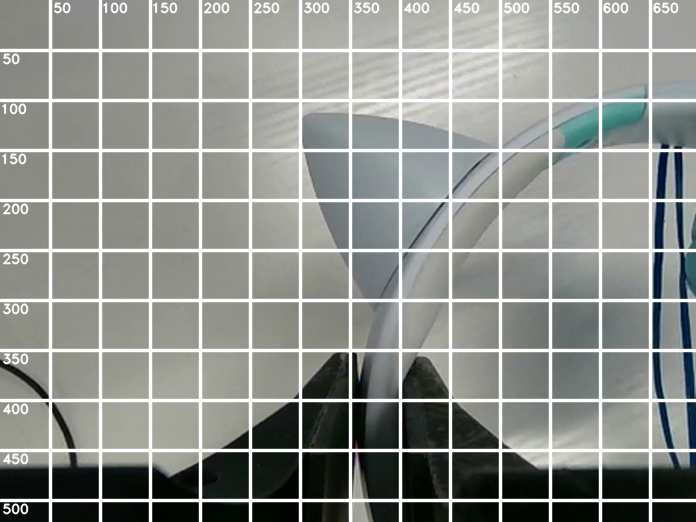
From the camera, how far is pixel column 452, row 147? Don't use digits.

One hundred forty-six millimetres.

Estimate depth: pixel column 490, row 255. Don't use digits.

Two hundred sixty-five millimetres.

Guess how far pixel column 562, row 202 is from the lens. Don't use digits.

Two hundred sixty-eight millimetres.

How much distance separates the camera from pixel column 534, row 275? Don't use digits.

Two hundred sixty-six millimetres.

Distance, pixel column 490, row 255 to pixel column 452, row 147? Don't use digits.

One hundred twenty-eight millimetres.

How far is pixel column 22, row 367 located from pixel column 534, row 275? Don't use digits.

Two hundred twenty-one millimetres.

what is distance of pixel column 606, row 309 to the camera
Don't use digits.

Two hundred sixty-eight millimetres.

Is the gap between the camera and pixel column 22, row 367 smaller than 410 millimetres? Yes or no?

Yes.

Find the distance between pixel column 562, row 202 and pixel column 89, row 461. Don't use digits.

Two hundred thirty-four millimetres.

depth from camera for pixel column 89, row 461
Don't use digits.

Two hundred fifty-three millimetres.

